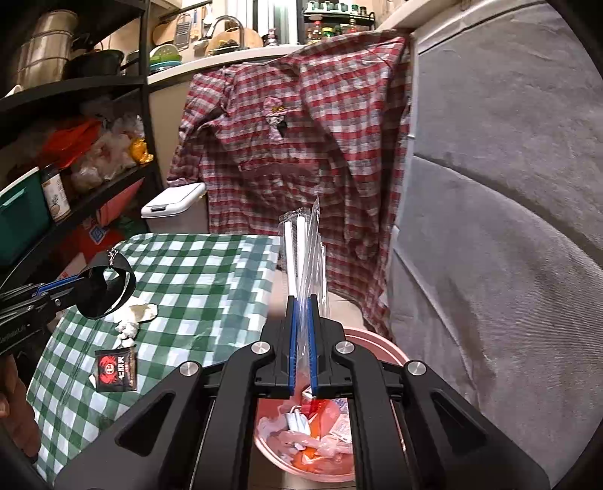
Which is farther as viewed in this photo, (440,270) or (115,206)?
(115,206)

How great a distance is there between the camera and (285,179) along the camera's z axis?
0.687 meters

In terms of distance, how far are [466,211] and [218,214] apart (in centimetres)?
82.1

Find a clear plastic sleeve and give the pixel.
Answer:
(301, 256)

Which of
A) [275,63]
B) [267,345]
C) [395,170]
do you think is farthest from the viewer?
[275,63]

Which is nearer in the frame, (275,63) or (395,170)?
(395,170)

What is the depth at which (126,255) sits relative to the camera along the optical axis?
0.474 metres

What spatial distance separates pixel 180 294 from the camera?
380mm

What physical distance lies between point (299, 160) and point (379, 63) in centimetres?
35.6

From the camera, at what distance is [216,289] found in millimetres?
391

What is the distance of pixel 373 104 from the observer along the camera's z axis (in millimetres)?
369

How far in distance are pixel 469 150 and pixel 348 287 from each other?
1.953 ft

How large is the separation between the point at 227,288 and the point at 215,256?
11.2 cm

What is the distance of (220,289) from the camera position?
39.2 cm

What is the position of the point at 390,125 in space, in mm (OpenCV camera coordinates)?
(183, -251, 405)

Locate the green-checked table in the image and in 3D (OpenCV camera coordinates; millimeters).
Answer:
(196, 271), at (-213, 49, 434)

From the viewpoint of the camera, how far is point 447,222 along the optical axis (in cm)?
26.8

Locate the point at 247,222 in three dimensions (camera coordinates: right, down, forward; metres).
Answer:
(-0.214, -0.099, 0.890)

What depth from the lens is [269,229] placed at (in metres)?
0.871
